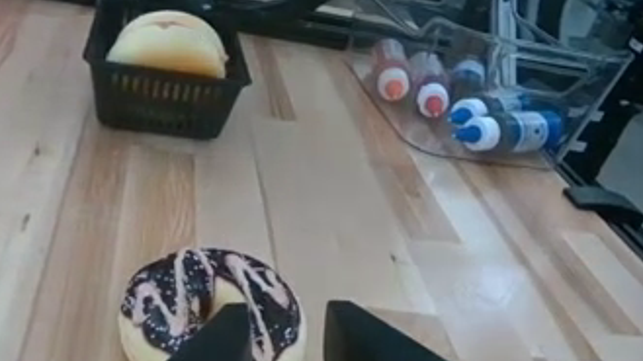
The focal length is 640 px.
How far is the spot at pixel x=370, y=14 from where the picture was taken?
A) 27.1 inches
B) 18.4 inches
A) 27.1 inches
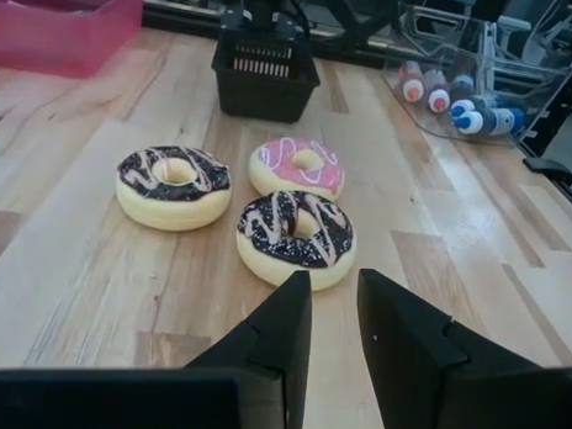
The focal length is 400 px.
How far is the chocolate-iced doughnut located at x=296, y=234 from where the picture was taken?
A) 2.4 inches
B) 11.0 inches
C) 23.6 inches
D) 5.1 inches
B) 11.0 inches
